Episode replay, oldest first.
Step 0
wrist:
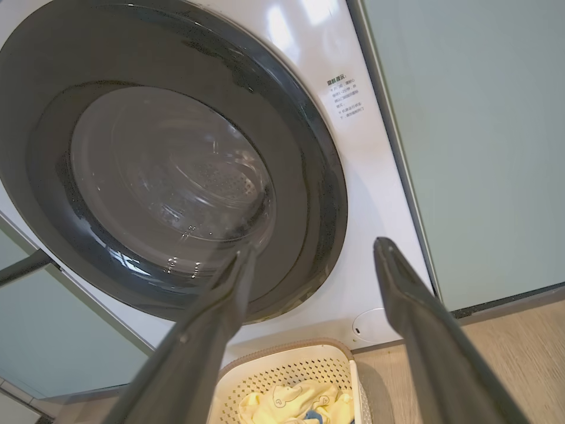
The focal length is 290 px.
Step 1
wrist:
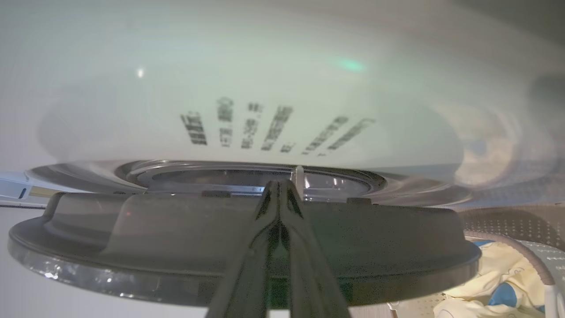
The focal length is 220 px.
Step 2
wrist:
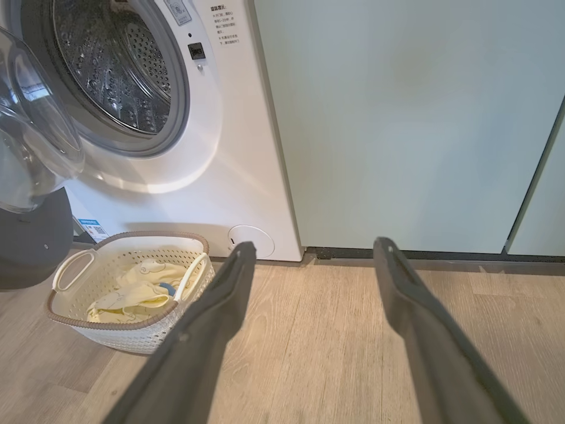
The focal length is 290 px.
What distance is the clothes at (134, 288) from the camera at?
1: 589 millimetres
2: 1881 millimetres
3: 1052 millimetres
1
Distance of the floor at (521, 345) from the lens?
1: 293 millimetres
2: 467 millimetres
2
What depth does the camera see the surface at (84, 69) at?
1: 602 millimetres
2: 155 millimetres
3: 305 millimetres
1
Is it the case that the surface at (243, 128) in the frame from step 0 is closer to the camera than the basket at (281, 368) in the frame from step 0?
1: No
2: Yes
2
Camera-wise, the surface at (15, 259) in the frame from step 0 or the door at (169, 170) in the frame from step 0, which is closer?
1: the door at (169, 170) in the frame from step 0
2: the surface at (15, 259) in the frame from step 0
1
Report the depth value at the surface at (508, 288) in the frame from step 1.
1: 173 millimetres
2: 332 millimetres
2
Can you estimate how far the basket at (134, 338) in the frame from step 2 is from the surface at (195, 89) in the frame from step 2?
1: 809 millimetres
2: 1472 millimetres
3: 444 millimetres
3
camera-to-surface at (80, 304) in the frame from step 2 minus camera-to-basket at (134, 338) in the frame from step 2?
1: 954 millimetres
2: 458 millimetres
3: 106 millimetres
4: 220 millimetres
3
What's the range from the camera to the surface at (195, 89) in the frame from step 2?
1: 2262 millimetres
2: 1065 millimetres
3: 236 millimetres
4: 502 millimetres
4
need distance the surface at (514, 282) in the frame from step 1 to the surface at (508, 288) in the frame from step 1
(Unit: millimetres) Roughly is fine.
14 millimetres.
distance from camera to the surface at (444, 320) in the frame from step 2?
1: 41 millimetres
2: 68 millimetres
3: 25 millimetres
2
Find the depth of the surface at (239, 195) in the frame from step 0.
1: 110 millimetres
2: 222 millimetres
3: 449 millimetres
3
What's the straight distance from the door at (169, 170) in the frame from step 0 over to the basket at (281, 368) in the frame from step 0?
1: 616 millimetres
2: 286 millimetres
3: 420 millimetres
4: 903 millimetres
3
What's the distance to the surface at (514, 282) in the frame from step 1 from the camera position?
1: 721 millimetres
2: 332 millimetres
2
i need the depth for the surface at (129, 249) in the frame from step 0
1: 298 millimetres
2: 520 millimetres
2
